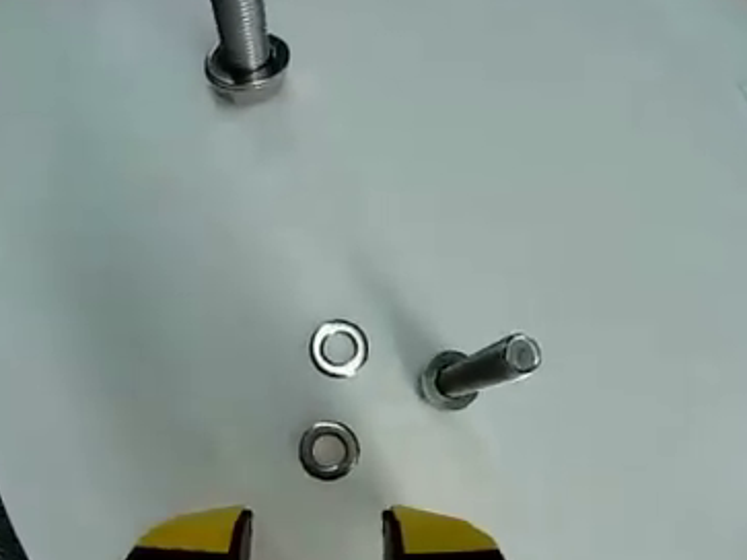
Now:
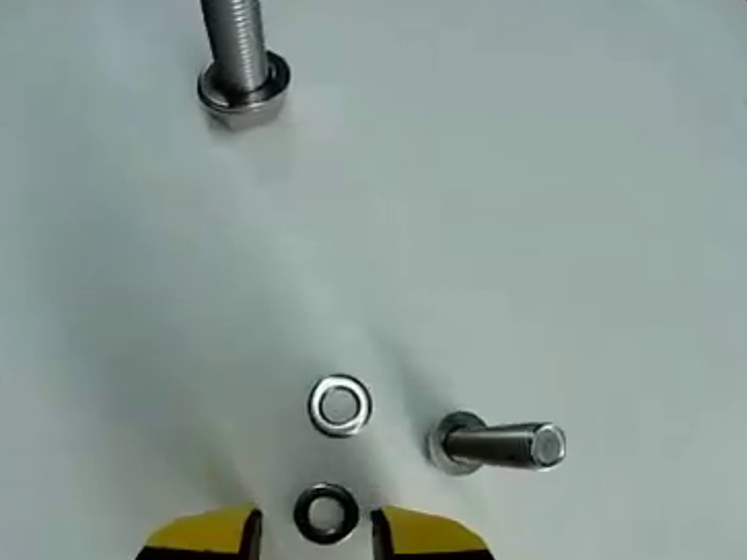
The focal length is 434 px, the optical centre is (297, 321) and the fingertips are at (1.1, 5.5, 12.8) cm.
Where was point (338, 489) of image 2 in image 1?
[340, 426]
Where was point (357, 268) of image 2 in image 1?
[352, 226]
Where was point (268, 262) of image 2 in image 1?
[271, 222]
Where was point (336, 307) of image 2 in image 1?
[334, 260]
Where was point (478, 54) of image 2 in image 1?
[466, 33]
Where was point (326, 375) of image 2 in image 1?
[325, 321]
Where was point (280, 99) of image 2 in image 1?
[281, 77]
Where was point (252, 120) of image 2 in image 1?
[255, 96]
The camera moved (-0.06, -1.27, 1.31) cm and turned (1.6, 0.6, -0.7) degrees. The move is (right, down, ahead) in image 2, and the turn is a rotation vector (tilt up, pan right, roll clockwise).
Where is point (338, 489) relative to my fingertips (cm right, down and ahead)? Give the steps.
In image 1: (340, 426)
Lens distortion: too large to triangulate
Depth: about 12.6 cm
Right of the camera: about 1.3 cm
Down from the camera: about 5.2 cm
Offset = (right, down, depth) - fingertips = (1.3, 5.2, 12.6) - (1.1, 5.5, 12.8) = (0.2, -0.3, -0.2) cm
Between the fingers? yes
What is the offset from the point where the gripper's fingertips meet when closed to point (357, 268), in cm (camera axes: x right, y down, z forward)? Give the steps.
In image 1: (352, 226)
Lens distortion: small
With the camera's turn undone = (352, 226) rotated by (-1.6, -0.6, 0.7) degrees = (348, 239)
Parallax in y = 239 - 268 = -29 px
Pixels from centre = 239 - 321 = -82 px
Depth = (focal length * move down - pixels from centre * move ahead) / parallax = (434 * (-1.27) - (-82) * 1.31) / (-29) = (-551.18 - (-107.42)) / (-29) = -443.76 / (-29) = 15.3 cm
Right of the camera = (x - centre x) * depth / focal length = (357 - 297) * 15.3 / 434 = 2.1 cm
Down from the camera = (y - centre y) * depth / focal length = (268 - 321) * 15.3 / 434 = -1.9 cm
Offset = (right, down, depth) - fingertips = (2.1, -1.9, 15.3) - (1.1, 5.5, 12.8) = (1.0, -7.4, 2.5) cm
Between the fingers? no
